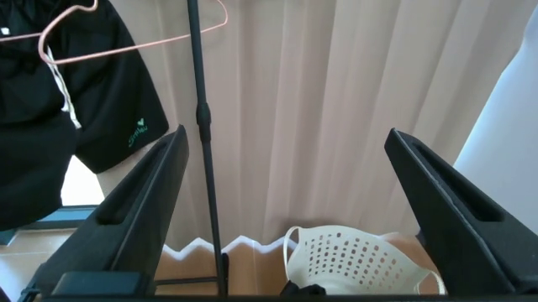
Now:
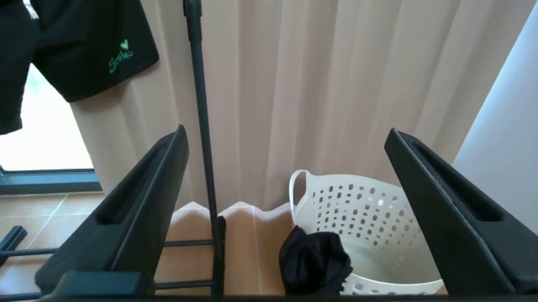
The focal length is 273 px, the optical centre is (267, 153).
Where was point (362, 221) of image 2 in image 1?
[349, 263]
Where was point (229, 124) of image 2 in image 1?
[232, 175]
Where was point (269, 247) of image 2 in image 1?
[267, 280]
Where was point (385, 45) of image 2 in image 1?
[374, 114]
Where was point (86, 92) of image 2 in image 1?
[109, 166]
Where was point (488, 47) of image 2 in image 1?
[466, 113]
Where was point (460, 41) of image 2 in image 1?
[441, 108]
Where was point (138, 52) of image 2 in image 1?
[153, 128]
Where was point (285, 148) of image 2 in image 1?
[282, 194]
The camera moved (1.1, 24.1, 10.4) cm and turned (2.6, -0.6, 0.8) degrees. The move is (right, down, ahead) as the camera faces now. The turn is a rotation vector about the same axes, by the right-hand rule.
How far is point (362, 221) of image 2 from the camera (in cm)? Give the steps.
In image 1: (349, 263)
Lens distortion: small
With the camera's turn undone = (349, 263) rotated by (-2.6, 0.6, -0.8) degrees = (355, 277)
Parallax in y = 277 - 221 = 56 px
Pixels from centre = 277 - 153 = 124 px
Depth = (focal length × move down - pixels from centre × move ahead) / parallax = (273 × 24.1 - 124 × 10.4) / 56 = (6579.3 - 1289.6) / 56 = 5289.7 / 56 = 94.5 cm
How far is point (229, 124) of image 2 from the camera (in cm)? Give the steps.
In image 1: (232, 175)
Lens distortion: small
With the camera's turn undone = (232, 175) rotated by (-2.6, 0.6, -0.8) degrees = (235, 188)
Parallax in y = 188 - 124 = 64 px
Pixels from centre = 188 - 153 = 35 px
Depth = (focal length × move down - pixels from centre × move ahead) / parallax = (273 × 24.1 - 35 × 10.4) / 64 = (6579.3 - 364) / 64 = 6215.3 / 64 = 97.1 cm
